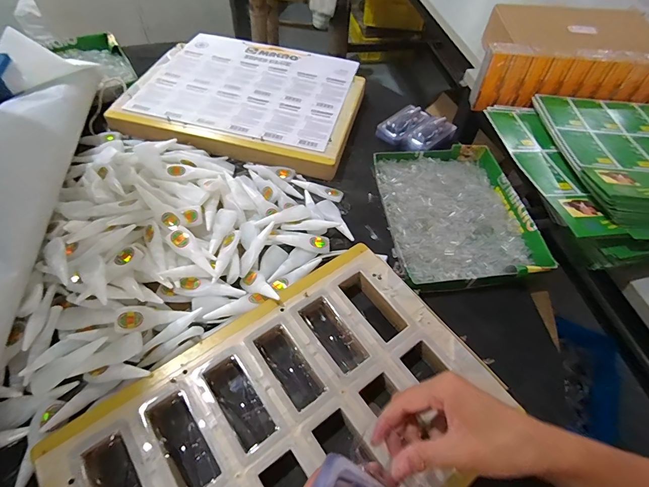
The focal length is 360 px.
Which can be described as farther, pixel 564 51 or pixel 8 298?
pixel 564 51

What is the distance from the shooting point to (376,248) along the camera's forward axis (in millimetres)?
534

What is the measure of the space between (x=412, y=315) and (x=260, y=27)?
171.5 centimetres

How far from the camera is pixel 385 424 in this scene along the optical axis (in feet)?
0.95

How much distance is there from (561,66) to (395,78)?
1852 millimetres

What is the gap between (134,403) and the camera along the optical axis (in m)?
0.36

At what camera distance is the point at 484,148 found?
633 mm

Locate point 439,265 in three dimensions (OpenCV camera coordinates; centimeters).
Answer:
(16.3, 3.2, 50.8)

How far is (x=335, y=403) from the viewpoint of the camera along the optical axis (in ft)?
1.23

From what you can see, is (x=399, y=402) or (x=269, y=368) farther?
(x=269, y=368)

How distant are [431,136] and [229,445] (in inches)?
23.09

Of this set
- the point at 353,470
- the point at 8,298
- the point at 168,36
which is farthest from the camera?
the point at 168,36

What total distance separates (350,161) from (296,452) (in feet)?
1.52

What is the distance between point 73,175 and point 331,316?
0.46 m

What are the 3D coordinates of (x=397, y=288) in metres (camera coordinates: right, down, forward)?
(0.094, 0.058, 0.456)

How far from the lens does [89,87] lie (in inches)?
25.31

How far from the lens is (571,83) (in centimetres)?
70.3

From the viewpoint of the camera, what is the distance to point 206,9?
2.13m

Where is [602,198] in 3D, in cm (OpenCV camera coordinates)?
(38.1, -6.2, 48.9)

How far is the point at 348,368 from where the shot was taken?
397 mm

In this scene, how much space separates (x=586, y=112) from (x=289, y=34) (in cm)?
178.2

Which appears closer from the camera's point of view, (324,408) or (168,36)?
(324,408)

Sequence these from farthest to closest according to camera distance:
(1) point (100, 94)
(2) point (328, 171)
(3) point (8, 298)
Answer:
1. (1) point (100, 94)
2. (2) point (328, 171)
3. (3) point (8, 298)
